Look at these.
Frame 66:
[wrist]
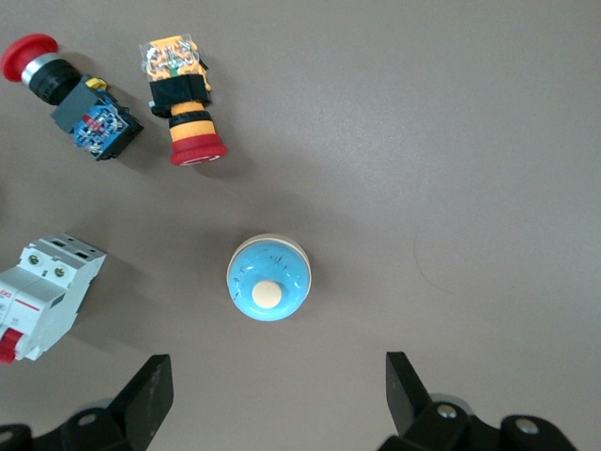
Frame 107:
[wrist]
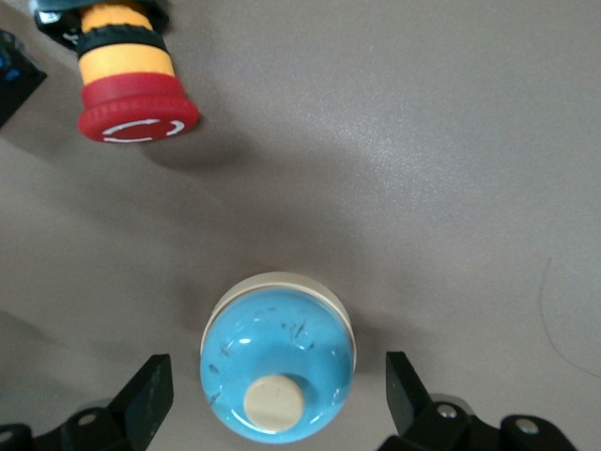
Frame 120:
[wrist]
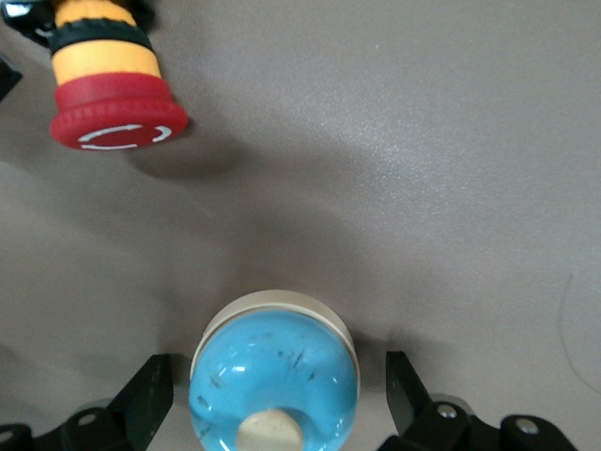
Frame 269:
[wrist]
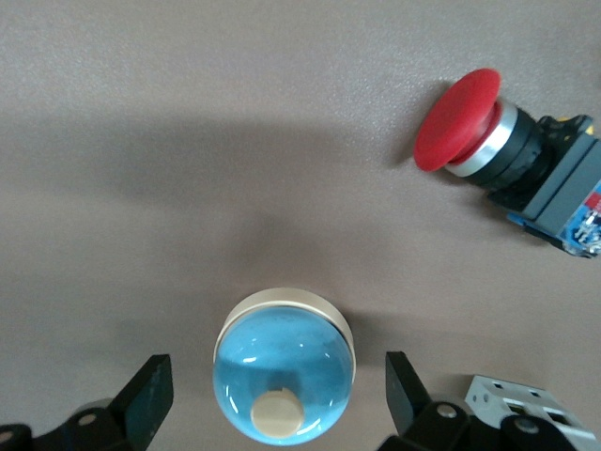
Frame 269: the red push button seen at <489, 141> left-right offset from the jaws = right 7.0 cm
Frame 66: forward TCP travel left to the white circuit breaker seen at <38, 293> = 6.3 cm
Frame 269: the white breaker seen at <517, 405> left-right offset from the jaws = right 10.3 cm
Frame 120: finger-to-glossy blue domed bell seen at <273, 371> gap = 5.6 cm
